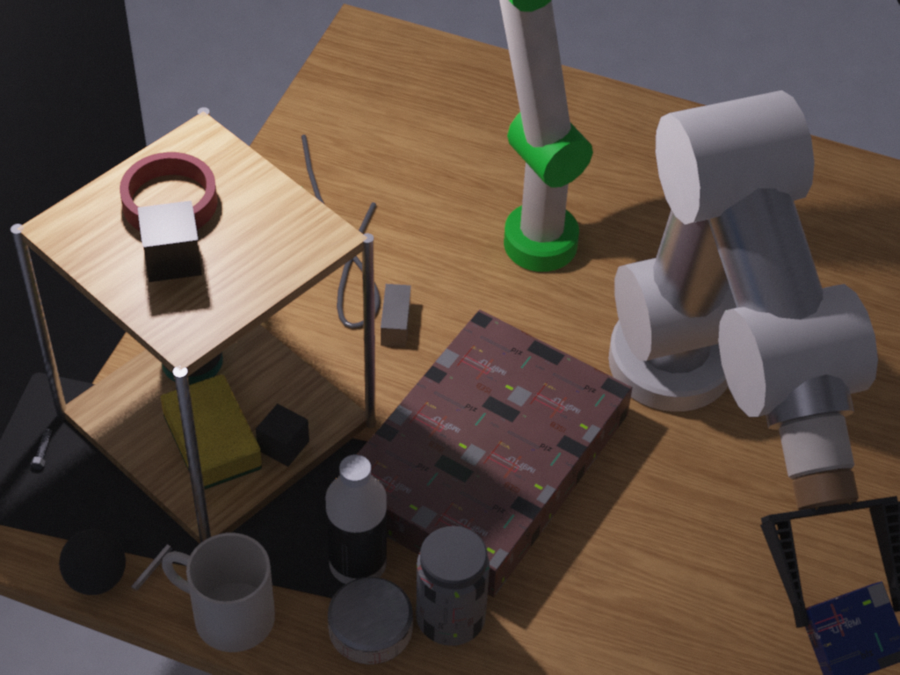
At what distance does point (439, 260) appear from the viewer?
2121 mm

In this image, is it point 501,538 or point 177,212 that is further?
point 501,538

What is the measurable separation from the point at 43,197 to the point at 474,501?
992 mm

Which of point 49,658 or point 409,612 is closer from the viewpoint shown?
point 409,612

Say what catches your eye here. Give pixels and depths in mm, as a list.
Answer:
- bolt [41,451]: 1919 mm
- ball [92,562]: 1774 mm

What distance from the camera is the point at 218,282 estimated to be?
1.687m

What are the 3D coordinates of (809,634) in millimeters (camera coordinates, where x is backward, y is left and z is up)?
(-1681, -340, -281)

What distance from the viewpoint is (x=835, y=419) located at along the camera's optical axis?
169.3cm

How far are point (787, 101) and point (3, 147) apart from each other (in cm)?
114.8

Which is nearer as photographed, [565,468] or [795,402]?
[795,402]

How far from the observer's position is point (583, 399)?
1927mm

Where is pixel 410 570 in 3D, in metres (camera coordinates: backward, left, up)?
(-1.848, 0.041, -0.243)

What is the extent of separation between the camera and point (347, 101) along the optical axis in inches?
90.14

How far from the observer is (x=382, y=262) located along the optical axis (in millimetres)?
2117

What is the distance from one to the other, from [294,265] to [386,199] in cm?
49.4

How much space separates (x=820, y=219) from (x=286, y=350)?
68.0 centimetres

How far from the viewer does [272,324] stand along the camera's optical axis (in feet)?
6.732

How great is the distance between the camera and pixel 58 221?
5.680ft
